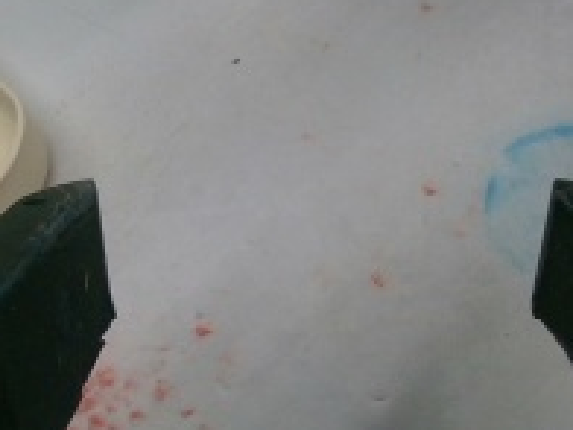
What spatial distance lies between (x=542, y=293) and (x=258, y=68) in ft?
0.425

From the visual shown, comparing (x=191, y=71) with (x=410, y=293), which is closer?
(x=410, y=293)

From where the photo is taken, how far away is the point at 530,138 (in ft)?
0.556

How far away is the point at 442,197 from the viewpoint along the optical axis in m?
0.166

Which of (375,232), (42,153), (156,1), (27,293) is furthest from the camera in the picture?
(156,1)

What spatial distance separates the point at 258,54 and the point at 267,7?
0.076 feet

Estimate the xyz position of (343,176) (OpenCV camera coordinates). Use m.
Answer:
(0.016, -0.010, 0.177)

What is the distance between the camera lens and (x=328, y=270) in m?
0.161

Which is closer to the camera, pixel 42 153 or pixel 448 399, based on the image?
pixel 448 399

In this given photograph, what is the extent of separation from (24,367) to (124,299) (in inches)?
3.65

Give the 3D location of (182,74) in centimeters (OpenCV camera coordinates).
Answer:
(-3.5, -4.7, 21.8)

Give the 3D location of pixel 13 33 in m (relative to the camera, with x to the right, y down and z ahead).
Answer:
(-0.108, -0.071, 0.257)

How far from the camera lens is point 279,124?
194 millimetres

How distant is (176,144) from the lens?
199 mm

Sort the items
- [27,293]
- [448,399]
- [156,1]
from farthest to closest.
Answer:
[156,1] > [448,399] > [27,293]

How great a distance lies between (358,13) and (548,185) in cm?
9.0

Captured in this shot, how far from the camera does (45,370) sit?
84 millimetres

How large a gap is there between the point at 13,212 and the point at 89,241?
0.040 feet

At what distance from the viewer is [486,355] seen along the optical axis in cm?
13.9

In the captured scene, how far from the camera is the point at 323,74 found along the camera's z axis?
202 mm

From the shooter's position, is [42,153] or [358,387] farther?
[42,153]

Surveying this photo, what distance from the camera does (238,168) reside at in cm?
18.8

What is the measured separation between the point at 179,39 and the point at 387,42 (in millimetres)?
74
